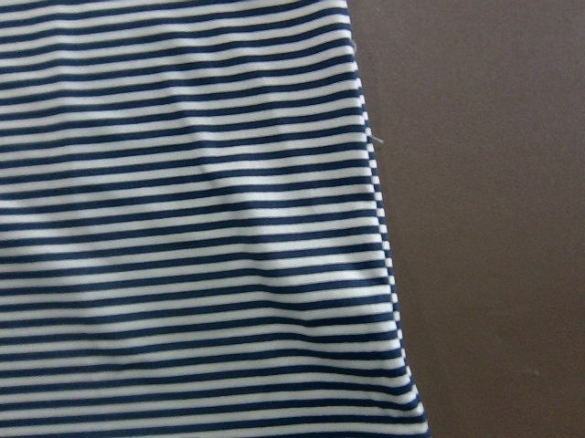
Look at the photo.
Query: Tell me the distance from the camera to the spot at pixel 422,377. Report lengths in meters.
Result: 0.156
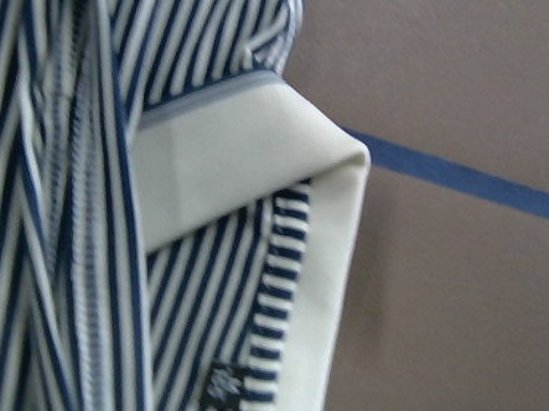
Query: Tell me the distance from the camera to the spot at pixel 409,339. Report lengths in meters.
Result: 0.206
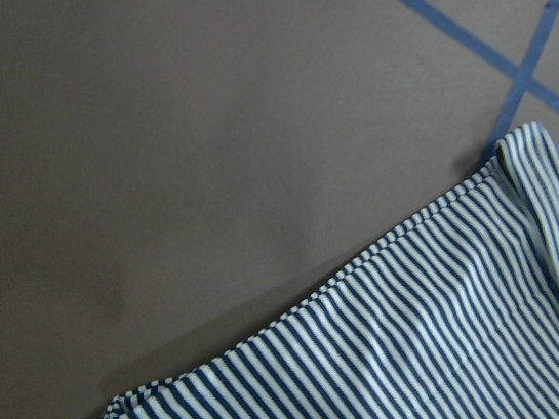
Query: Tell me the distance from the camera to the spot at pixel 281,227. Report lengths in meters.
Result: 0.259
